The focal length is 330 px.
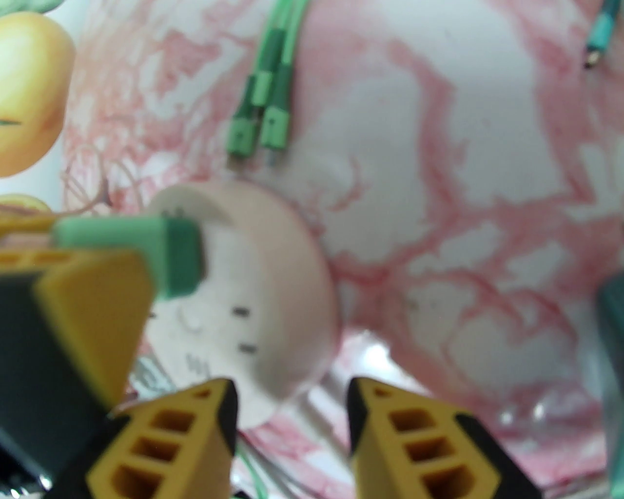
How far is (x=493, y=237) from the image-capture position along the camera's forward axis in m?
0.074

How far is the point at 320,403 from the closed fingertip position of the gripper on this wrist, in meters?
0.038

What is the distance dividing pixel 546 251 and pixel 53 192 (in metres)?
0.591

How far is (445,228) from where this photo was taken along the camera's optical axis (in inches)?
3.27

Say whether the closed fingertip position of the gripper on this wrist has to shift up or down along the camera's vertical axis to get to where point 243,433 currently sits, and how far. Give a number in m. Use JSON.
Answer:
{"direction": "down", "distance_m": 0.065}

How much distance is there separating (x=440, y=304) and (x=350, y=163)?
0.051 m

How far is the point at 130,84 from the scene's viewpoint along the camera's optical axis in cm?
19.3

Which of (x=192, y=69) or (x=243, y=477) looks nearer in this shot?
(x=192, y=69)

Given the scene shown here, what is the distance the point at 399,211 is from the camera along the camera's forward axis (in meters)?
0.091

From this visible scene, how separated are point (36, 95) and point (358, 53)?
52.2 cm

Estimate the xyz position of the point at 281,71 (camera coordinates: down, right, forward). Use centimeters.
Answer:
(-5.8, -0.4, 10.4)

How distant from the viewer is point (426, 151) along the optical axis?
0.083 metres

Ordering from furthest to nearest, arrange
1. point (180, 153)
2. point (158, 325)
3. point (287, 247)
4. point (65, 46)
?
1. point (65, 46)
2. point (180, 153)
3. point (158, 325)
4. point (287, 247)

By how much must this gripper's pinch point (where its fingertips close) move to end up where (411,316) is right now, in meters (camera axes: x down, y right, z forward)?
(-0.024, 0.034, 0.003)

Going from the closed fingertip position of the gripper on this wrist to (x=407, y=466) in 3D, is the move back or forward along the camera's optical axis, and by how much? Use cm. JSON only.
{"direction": "back", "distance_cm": 4.4}

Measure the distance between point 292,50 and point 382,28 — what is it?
0.114 ft

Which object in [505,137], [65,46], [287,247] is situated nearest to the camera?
[505,137]

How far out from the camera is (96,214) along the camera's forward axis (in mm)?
255

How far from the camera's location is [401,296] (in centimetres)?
9.4

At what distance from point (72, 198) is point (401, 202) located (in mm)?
387

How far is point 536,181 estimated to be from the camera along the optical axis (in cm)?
6.4

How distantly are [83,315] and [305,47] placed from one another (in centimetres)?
10.7

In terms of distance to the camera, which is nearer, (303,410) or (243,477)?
(303,410)

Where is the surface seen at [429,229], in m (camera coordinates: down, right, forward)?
(-0.002, 0.039, 0.086)

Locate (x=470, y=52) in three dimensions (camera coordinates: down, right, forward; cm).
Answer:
(-5.1, 5.0, 6.8)

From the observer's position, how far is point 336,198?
0.342ft
